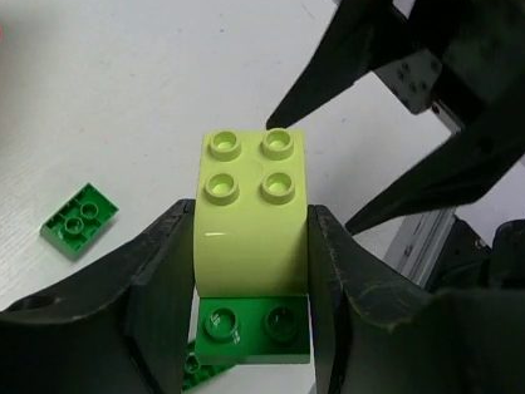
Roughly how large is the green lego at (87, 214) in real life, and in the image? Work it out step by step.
Real span: about 5.1 cm
Endpoints: (55, 246), (105, 197)
Apparent span = sqrt((105 - 55)^2 + (246 - 197)^2) = 70 px
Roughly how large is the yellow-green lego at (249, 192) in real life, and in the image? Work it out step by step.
Real span: about 5.0 cm
Endpoints: (248, 132), (251, 297)
Apparent span = sqrt((251 - 248)^2 + (297 - 132)^2) = 165 px
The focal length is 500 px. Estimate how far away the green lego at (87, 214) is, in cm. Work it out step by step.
Depth = focal length * real span / apparent span = 500 * 5.1 / 70 = 36.4 cm
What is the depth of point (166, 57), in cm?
49.2
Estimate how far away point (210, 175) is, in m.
0.145
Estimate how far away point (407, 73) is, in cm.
27.2
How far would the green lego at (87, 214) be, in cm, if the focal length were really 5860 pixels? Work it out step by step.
Depth = focal length * real span / apparent span = 5860 * 5.1 / 70 = 426.9 cm
